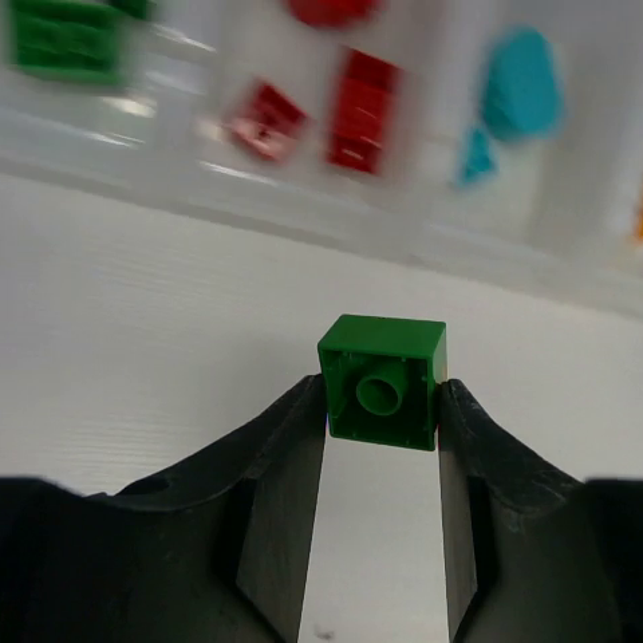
- Scanning the picture left to right like English text, which would you reach first, the green brick at pixel [383, 365] or the small red square plastic brick at pixel [267, 126]?
[A] the small red square plastic brick
[B] the green brick
- A
- If the small red square plastic brick at pixel [267, 126] rolls and bumps the green brick at pixel [383, 365], does the green brick at pixel [383, 365] get pushed left or right as the camera sees it?
[A] right
[B] left
- A
- If the two objects were actually the same size, which would look bigger in the image, the small red square plastic brick at pixel [267, 126] or the green brick at pixel [383, 365]?
[A] the small red square plastic brick
[B] the green brick
- B
- If you set aside whichever of the green brick at pixel [383, 365] and the small red square plastic brick at pixel [267, 126] is farther from the camera, is the green brick at pixel [383, 365] what remains?
[A] yes
[B] no
- A
